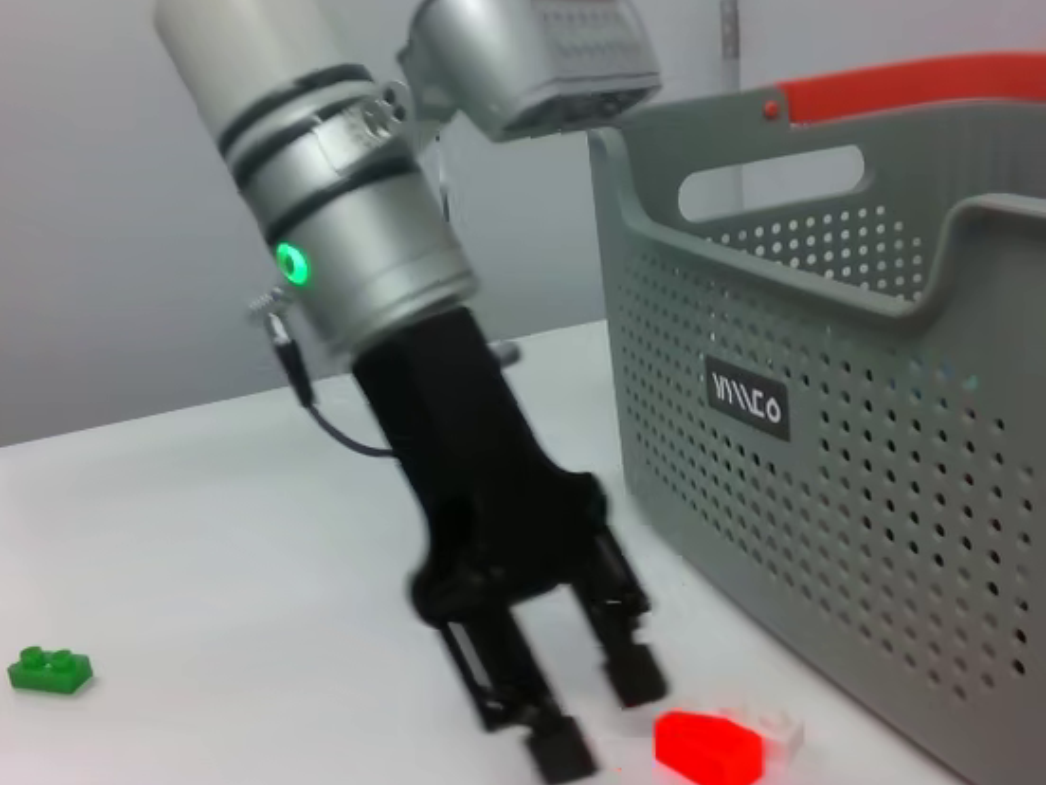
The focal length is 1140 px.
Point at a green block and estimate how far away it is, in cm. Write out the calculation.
Location: (54, 670)
Edges: (8, 668), (91, 674)
Apparent size = √((91 − 8)² + (674 − 668)²) = 83 px
Real size ≈ 3.5 cm
Depth = focal length × real size / apparent size = 1140 × 3.5 / 83 = 48.1 cm
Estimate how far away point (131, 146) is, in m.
0.90
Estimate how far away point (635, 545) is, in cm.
55.8
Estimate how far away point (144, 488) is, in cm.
69.6
